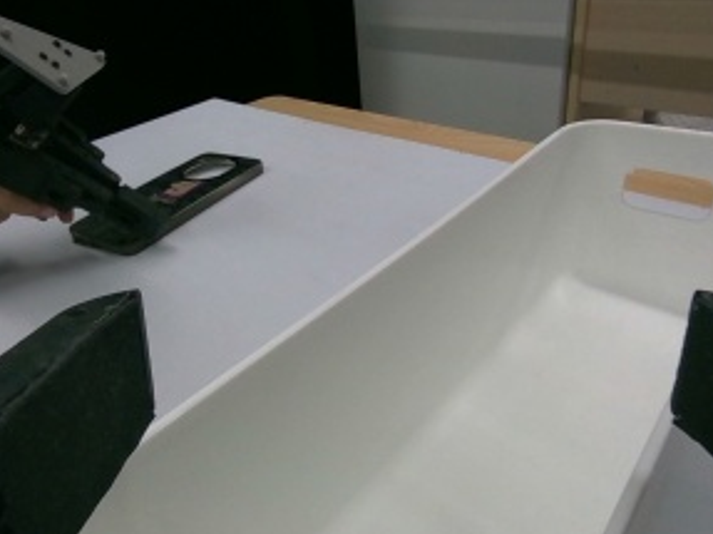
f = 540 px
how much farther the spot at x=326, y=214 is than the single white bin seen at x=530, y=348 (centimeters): 15
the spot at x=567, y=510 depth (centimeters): 20
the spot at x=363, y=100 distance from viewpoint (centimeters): 190
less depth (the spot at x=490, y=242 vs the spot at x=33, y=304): spot at x=490, y=242
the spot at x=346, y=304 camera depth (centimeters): 17
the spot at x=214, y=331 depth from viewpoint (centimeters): 31
